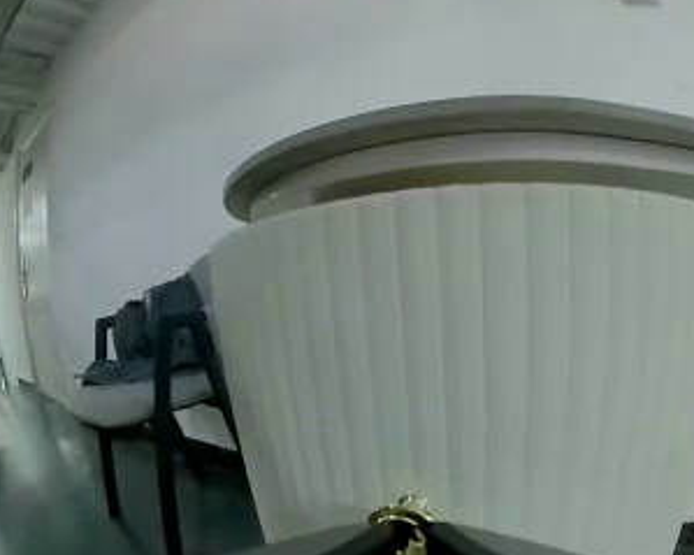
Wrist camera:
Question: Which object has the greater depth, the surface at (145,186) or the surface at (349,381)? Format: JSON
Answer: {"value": "surface at (145,186)"}

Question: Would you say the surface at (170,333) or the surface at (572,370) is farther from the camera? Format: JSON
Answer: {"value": "surface at (170,333)"}

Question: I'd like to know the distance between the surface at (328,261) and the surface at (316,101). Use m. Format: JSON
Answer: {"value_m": 0.927}

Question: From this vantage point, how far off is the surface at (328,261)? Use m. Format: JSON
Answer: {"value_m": 0.124}

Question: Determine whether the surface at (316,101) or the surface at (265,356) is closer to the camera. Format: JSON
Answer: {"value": "surface at (265,356)"}

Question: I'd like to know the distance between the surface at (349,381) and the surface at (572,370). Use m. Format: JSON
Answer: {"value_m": 0.077}

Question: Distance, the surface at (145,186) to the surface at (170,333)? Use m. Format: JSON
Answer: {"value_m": 0.865}

